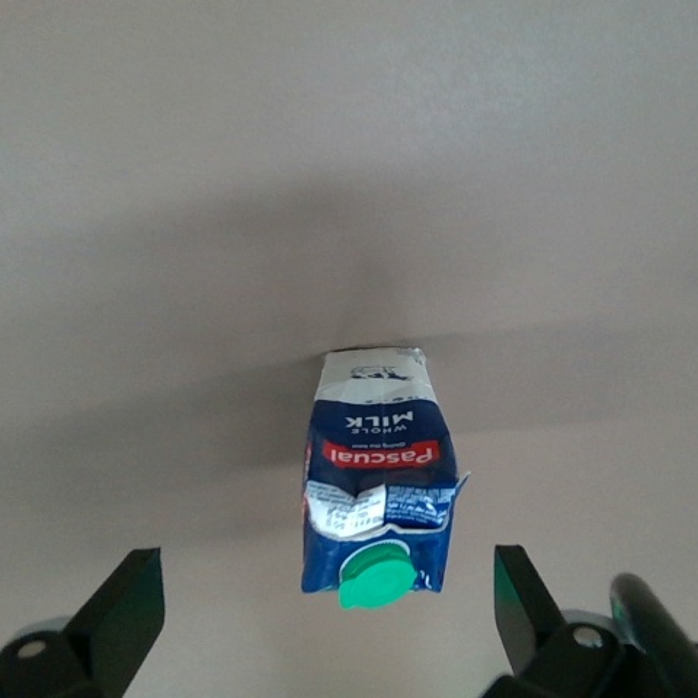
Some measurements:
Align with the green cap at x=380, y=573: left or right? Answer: right
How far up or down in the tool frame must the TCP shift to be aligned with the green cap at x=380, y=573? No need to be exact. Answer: down by 4cm
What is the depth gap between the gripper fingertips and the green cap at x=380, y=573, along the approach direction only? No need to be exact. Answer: ~7cm
